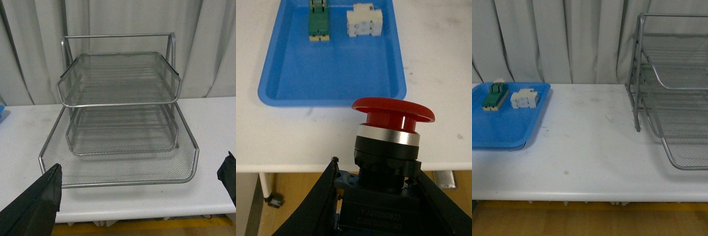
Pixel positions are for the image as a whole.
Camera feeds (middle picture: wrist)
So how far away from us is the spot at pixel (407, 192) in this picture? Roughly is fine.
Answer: roughly 8 centimeters
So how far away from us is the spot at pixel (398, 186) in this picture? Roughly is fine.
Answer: roughly 8 centimeters
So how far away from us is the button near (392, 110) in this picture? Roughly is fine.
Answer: roughly 8 centimeters
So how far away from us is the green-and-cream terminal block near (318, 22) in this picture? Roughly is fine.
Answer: roughly 40 centimeters
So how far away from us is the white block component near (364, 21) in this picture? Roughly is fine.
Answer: roughly 40 centimeters
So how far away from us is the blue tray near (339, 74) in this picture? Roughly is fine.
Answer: roughly 38 centimeters
